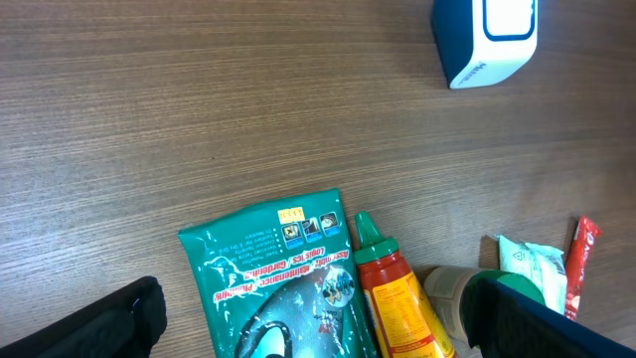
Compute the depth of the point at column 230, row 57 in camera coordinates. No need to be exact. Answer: Approx. 0.31 meters
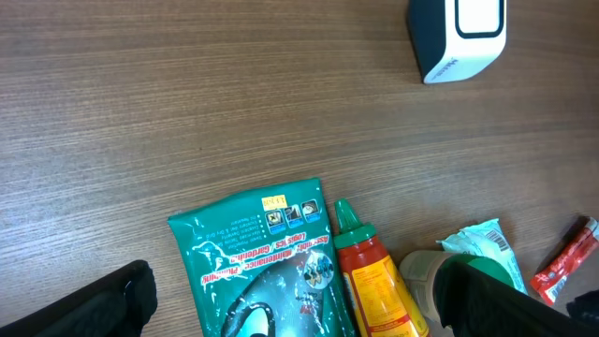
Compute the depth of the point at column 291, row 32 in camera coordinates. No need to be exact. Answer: Approx. 0.33 meters
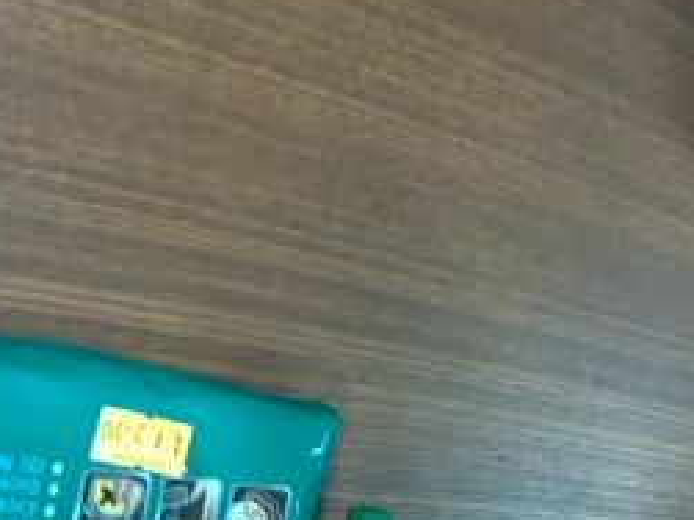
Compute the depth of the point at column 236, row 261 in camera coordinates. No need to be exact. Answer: Approx. 0.24 meters
